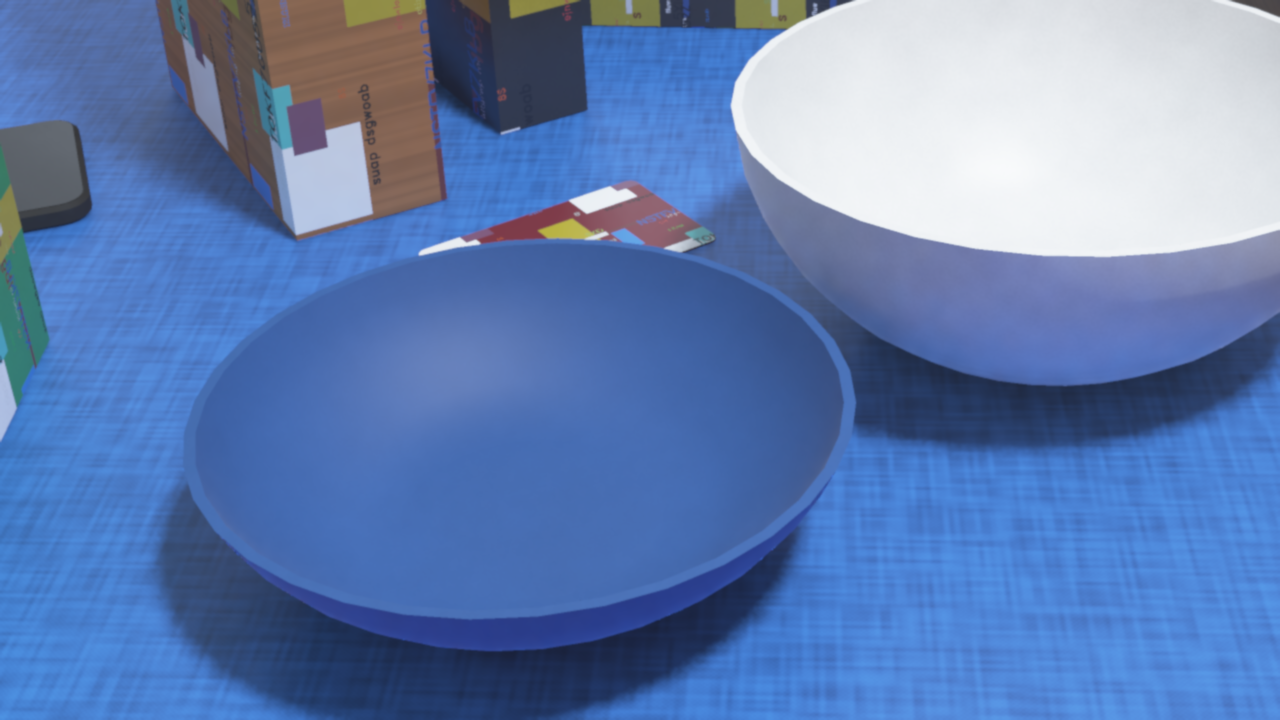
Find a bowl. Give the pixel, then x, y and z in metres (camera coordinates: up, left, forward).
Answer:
(520,440), at (-0.023, 0.034, 0.545)

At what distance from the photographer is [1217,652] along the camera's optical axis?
463 millimetres

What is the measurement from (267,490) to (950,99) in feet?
0.89

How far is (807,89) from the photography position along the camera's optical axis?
618 millimetres

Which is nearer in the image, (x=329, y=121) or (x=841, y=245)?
(x=841, y=245)

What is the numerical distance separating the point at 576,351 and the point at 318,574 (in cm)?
11.4

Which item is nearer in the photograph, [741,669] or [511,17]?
[741,669]

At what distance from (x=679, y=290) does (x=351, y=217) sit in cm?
15.7

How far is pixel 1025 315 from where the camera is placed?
49.9 centimetres

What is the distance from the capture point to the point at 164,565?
0.51 meters

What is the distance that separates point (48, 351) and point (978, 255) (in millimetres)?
295

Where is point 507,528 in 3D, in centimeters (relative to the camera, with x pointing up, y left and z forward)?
(-4.5, 3.5, 51.1)

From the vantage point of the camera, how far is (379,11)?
63.2cm

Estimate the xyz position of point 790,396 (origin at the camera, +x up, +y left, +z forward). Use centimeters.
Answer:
(-1.0, -4.0, 52.0)

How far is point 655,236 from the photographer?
2.124 feet

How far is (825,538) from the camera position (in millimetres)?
508

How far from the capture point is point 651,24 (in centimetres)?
79.7

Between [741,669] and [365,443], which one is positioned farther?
[365,443]
